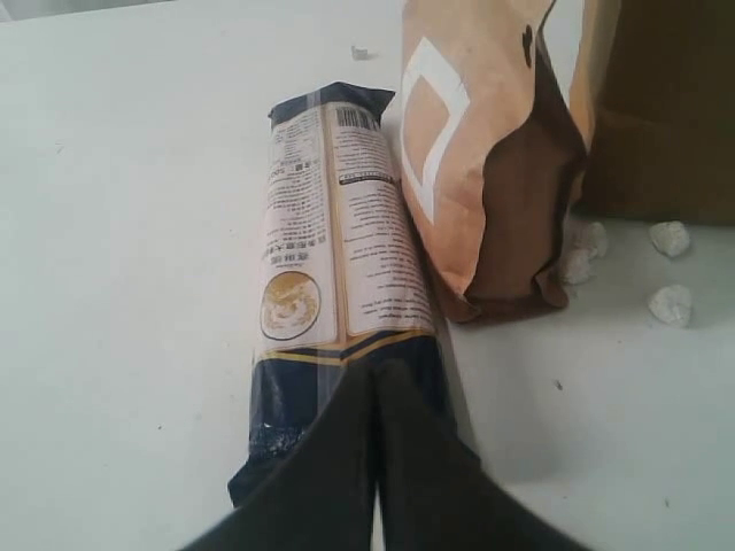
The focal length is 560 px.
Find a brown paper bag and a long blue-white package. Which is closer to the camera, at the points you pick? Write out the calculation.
Brown paper bag: at (494, 152), depth ≈ 21.2 cm
Long blue-white package: at (342, 287), depth ≈ 27.4 cm
Depths: 21.2 < 27.4
Answer: brown paper bag
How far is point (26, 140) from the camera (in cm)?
47.6
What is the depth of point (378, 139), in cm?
37.1
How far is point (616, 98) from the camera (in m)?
0.249
